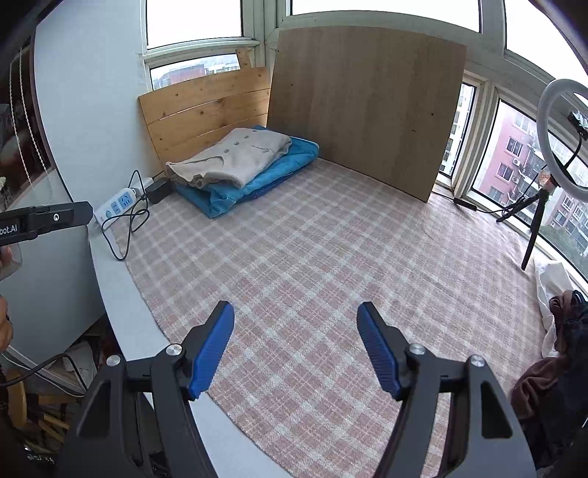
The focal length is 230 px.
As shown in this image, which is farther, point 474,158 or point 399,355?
point 474,158

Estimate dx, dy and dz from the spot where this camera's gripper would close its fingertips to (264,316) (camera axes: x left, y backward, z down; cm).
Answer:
(4.1, -15.7, 5.6)

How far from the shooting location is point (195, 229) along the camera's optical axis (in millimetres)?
410

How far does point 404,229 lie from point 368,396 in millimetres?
300

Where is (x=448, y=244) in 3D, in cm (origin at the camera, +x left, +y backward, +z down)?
(-29.1, -36.4, -0.2)

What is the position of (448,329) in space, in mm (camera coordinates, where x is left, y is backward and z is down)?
(-211, -246, 115)

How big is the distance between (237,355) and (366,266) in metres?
0.220

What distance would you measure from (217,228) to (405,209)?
0.381 m

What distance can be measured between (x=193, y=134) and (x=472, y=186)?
83.3 centimetres

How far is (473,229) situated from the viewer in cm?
39.8

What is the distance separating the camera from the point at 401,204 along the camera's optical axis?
45.0cm

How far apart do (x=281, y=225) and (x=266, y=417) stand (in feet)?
1.019

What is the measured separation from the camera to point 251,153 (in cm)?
50.5

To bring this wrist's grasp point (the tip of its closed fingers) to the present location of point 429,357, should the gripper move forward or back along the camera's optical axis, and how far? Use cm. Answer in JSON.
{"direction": "back", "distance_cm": 6.3}

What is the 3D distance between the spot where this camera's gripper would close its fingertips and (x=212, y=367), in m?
0.063

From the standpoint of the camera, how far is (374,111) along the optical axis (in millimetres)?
457

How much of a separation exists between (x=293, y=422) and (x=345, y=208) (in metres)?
0.377

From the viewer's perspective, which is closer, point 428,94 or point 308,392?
point 308,392

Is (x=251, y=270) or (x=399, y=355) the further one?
(x=251, y=270)

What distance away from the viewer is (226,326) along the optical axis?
10.2 centimetres

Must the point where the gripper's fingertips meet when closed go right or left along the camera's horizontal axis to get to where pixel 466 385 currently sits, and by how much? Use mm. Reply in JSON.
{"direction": "right", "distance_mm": 59}

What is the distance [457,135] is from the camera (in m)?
0.432

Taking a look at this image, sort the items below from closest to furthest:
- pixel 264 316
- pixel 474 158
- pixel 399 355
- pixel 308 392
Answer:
pixel 399 355
pixel 308 392
pixel 264 316
pixel 474 158

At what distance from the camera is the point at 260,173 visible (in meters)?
0.483

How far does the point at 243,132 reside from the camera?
1.925 feet

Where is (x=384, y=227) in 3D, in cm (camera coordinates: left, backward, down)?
(-16.3, -39.4, -3.3)

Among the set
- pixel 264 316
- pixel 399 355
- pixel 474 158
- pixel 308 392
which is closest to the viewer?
pixel 399 355
